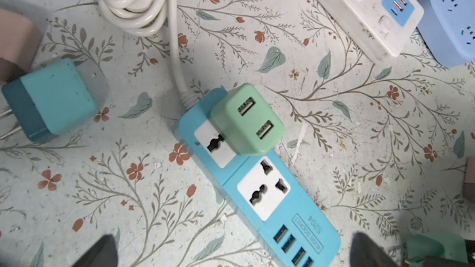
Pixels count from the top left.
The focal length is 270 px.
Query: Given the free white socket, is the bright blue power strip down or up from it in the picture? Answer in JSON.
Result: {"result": "down"}
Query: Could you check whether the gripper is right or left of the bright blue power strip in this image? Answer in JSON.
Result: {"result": "left"}
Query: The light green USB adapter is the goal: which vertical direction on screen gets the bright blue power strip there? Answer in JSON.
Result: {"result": "up"}
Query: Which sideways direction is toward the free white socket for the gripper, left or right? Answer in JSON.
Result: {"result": "right"}
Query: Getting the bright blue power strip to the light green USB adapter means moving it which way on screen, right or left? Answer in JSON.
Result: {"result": "left"}
